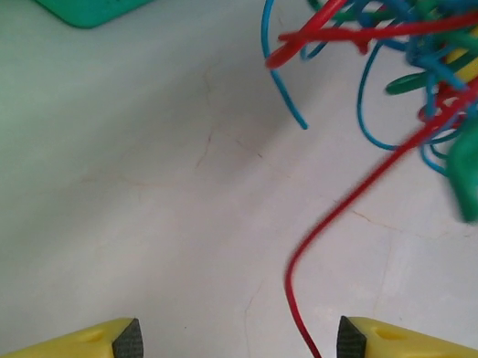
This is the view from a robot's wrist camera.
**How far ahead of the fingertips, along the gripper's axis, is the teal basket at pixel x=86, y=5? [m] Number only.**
0.191

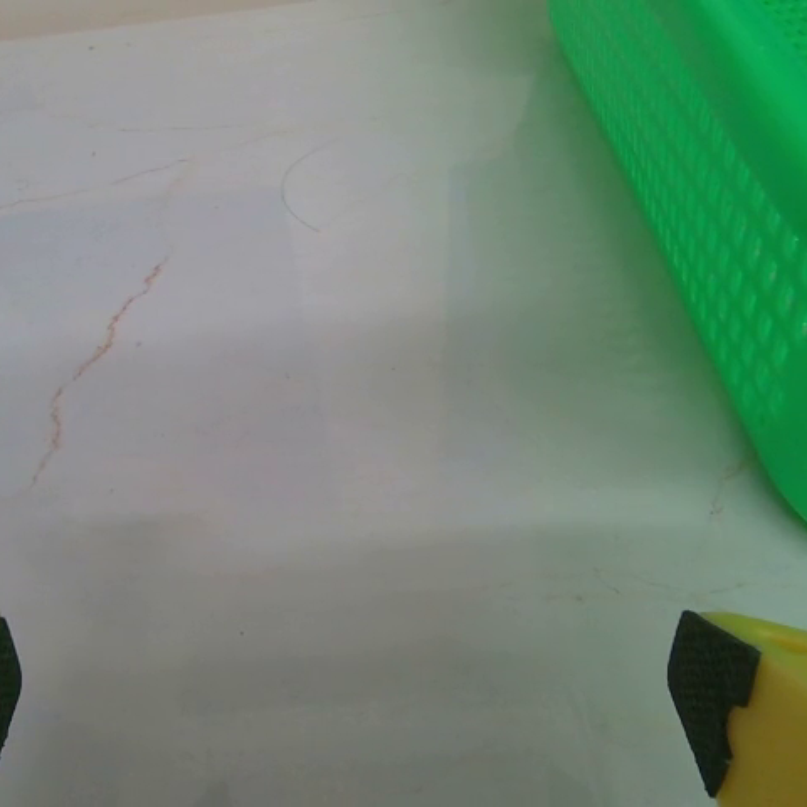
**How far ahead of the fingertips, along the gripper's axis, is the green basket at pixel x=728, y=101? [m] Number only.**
0.049

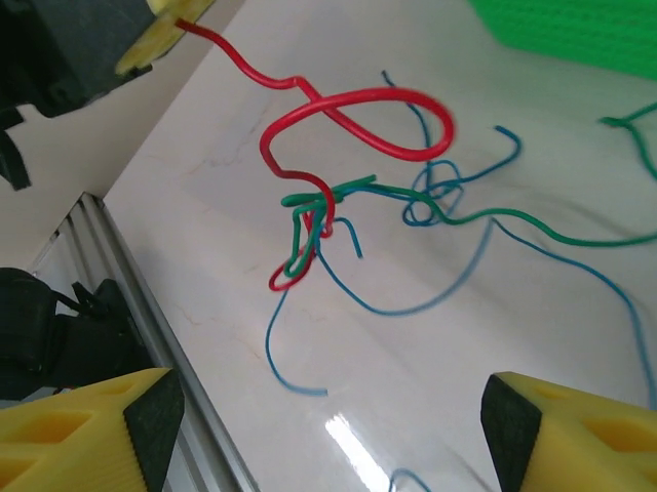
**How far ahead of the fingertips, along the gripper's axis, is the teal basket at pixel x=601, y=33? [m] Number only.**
0.157

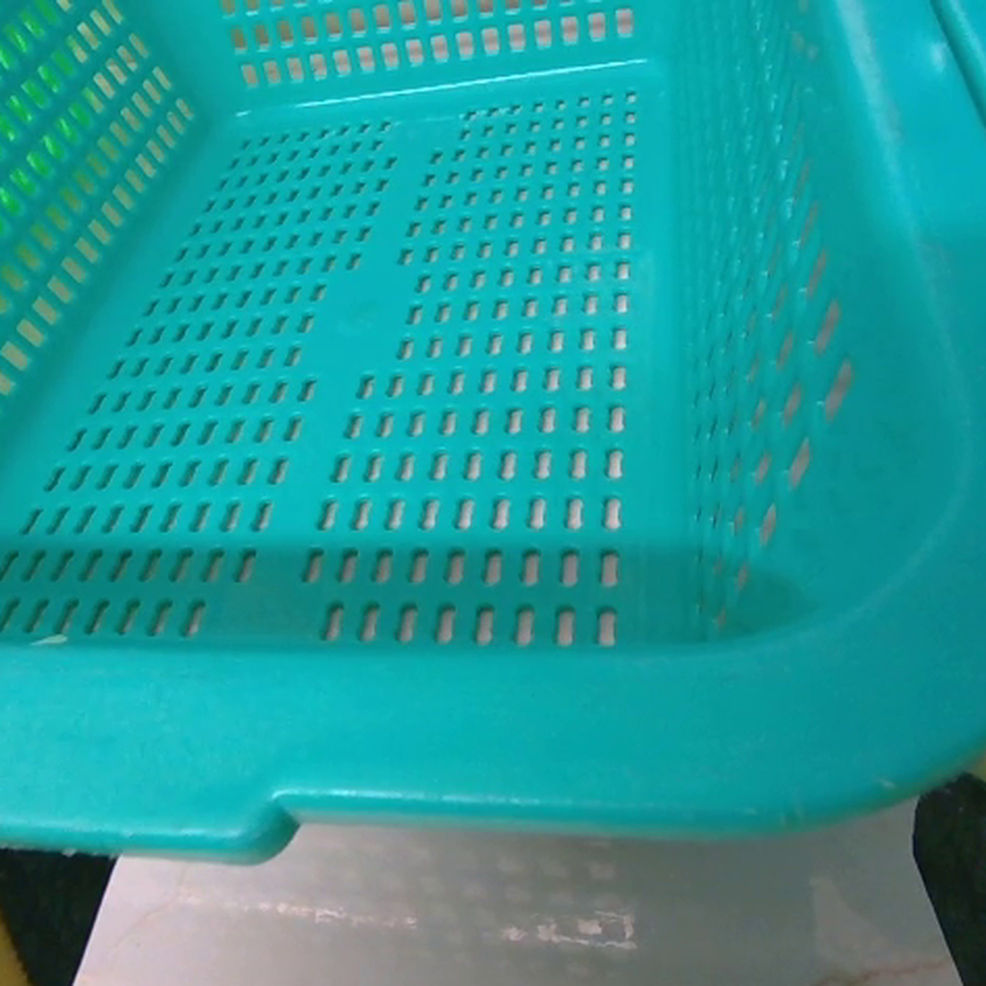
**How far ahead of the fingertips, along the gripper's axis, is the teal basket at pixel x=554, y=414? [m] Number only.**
0.132

